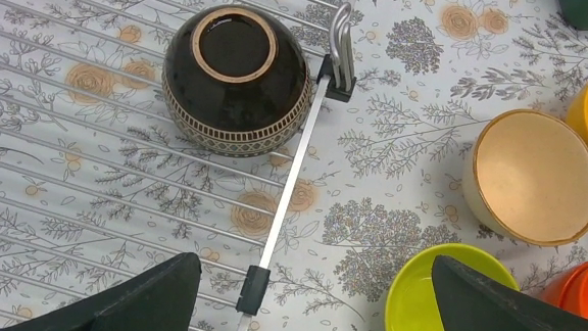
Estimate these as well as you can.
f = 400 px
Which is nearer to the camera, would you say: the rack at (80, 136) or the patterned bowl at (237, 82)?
the patterned bowl
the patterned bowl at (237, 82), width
10.1 centimetres
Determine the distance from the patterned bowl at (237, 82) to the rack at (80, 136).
17.0 centimetres
